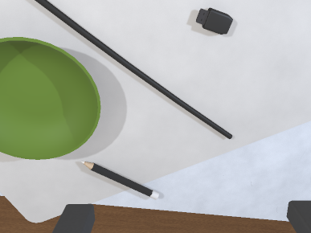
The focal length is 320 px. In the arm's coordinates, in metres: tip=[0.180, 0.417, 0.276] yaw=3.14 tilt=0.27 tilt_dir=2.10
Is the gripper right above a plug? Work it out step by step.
Plug: pixel (214, 21)
Going straight down, the gripper lands at: (137, 27)
Offset right in the image ≈ 0.079 m
Offset up in the image ≈ 0.006 m
Image right, in the arm's axes = (cos(yaw), sin(yaw)) = (cos(3.14), sin(3.14)) = (-1.000, 0.002)
Image up, in the arm's axes = (-sin(yaw), cos(yaw)) = (-0.002, -1.000)
Move = offset right · image right + offset up · image up = 0.079 · (-1.000, 0.002) + 0.006 · (-0.002, -1.000) = (-0.079, -0.006) m
New position = tip + move = (0.180, 0.417) + (-0.079, -0.006) = (0.101, 0.411) m
Distance to move = √((-0.079)² + (-0.006)²) = 0.079 m
Lined up (within 0.02 m)? 0.079 ≥ 0.02, so no
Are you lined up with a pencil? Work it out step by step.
Pencil: pixel (121, 180)
Going straight down, the gripper lands at: (137, 27)
Offset right in the image ≈ -0.032 m
Offset up in the image ≈ -0.193 m
Image right, in the arm's axes = (cos(yaw), sin(yaw)) = (cos(3.14), sin(3.14)) = (-1.000, 0.002)
Image up, in the arm's axes = (-sin(yaw), cos(yaw)) = (-0.002, -1.000)
Move = offset right · image right + offset up · image up = -0.032 · (-1.000, 0.002) + (-0.193) · (-0.002, -1.000) = (0.032, 0.193) m
New position = tip + move = (0.180, 0.417) + (0.032, 0.193) = (0.212, 0.610) m
Distance to move = √(0.032² + 0.193²) = 0.196 m
Lined up (within 0.02 m)? 0.196 ≥ 0.02, so no
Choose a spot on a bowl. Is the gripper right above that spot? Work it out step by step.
Bowl: pixel (27, 98)
Going straight down, the gripper lands at: (137, 27)
Offset right in the image ≈ -0.123 m
Offset up in the image ≈ -0.069 m
Image right, in the arm's axes = (cos(yaw), sin(yaw)) = (cos(3.14), sin(3.14)) = (-1.000, 0.002)
Image up, in the arm's axes = (-sin(yaw), cos(yaw)) = (-0.002, -1.000)
Move = offset right · image right + offset up · image up = -0.123 · (-1.000, 0.002) + (-0.069) · (-0.002, -1.000) = (0.123, 0.069) m
New position = tip + move = (0.180, 0.417) + (0.123, 0.069) = (0.303, 0.486) m
Distance to move = √(0.123² + 0.069²) = 0.141 m
Lined up (within 0.02 m)? 0.141 ≥ 0.02, so no
